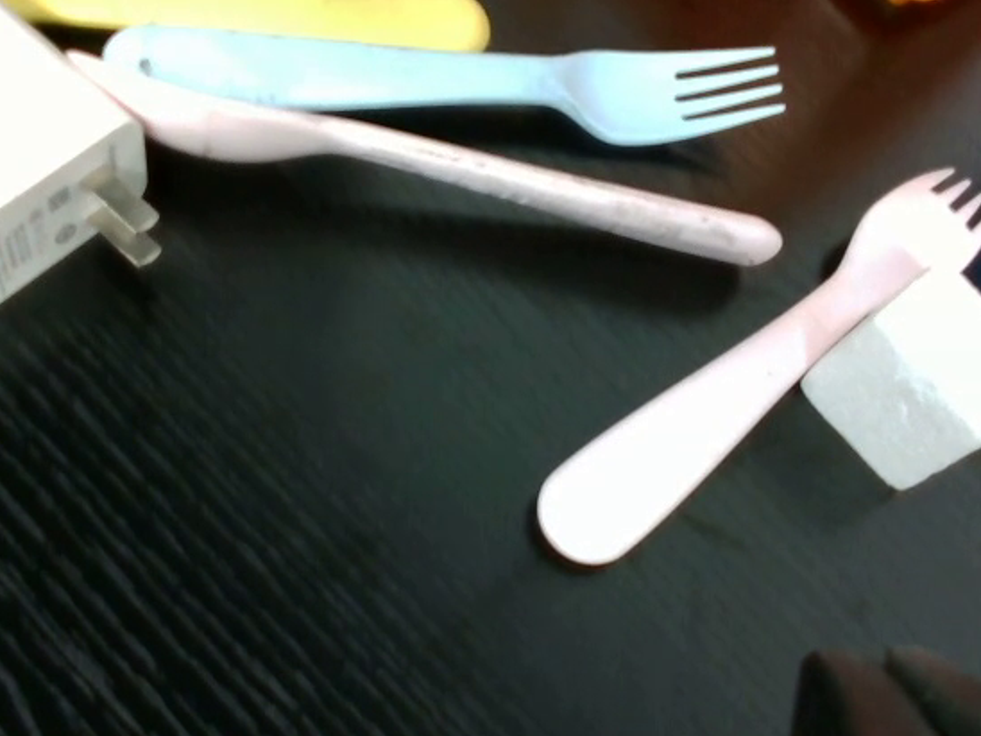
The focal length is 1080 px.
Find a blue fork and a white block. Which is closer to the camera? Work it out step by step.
Blue fork: pixel (632, 97), depth ≈ 27.2 cm
White block: pixel (919, 387), depth ≈ 22.8 cm
Depths: 22.8 < 27.2
Closer to the camera: white block
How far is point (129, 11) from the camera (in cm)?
24.9
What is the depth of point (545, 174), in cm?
24.2
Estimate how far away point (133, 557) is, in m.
0.203
